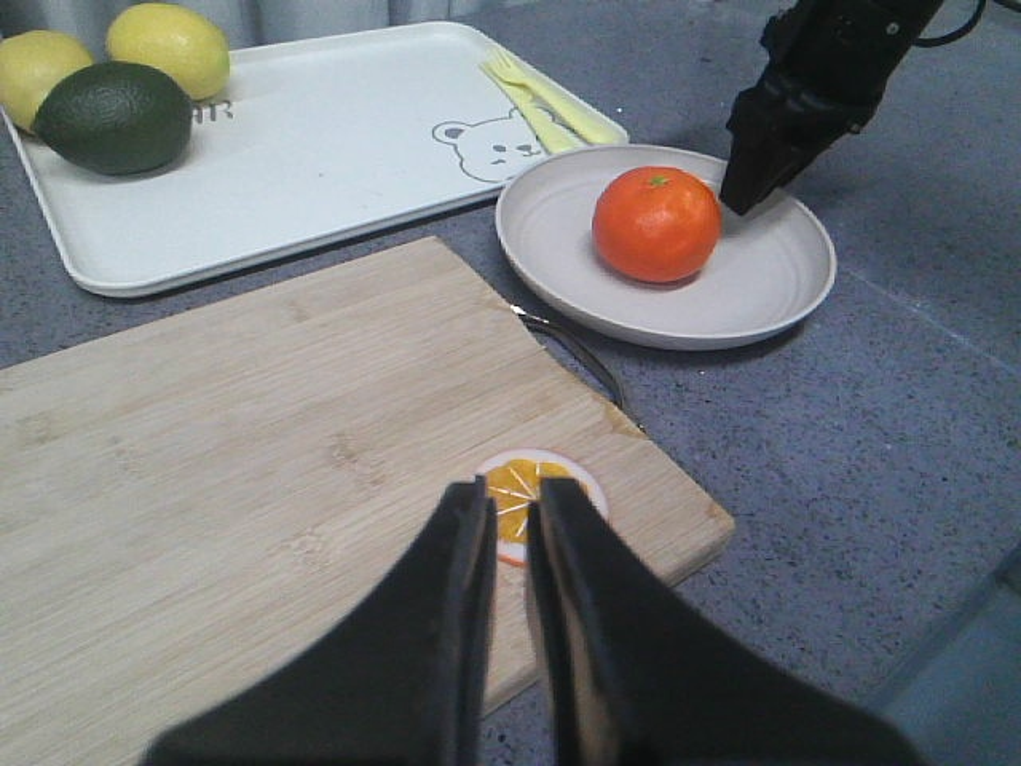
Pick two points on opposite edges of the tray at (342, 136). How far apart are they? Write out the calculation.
Actual size ≈ 34.4 cm
Edges: (45, 215), (494, 86)
Size in the image = √((494 − 45)² + (215 − 86)²) = 467 px
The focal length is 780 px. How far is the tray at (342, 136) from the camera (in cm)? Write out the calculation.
Distance = focal length × actual size ÷ size in the image = 780 × 34.4 ÷ 467 = 57.5 cm
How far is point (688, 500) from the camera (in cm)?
32.7
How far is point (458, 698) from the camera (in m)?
0.08
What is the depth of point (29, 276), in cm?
42.3
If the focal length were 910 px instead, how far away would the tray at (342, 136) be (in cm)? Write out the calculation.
Distance = focal length × actual size ÷ size in the image = 910 × 34.4 ÷ 467 = 67.0 cm
